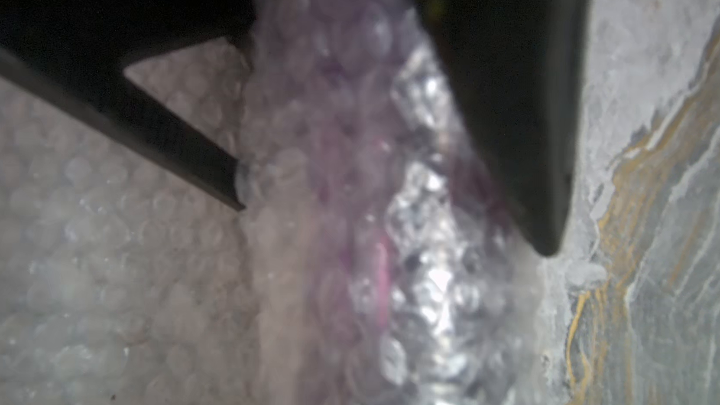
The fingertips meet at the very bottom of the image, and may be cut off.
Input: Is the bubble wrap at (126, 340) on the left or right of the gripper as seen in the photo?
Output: left
